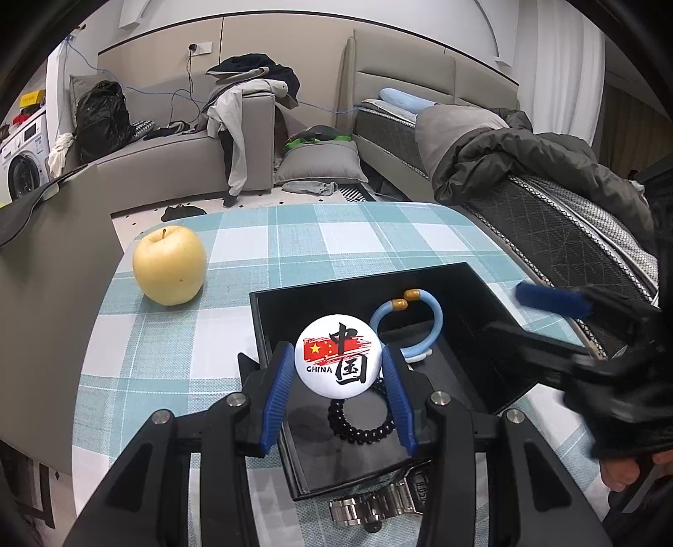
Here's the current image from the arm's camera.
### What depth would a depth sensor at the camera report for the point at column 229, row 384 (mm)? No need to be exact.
around 177 millimeters

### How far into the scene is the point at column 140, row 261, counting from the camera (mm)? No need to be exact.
around 175 millimeters

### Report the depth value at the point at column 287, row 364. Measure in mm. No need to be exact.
around 106 millimeters

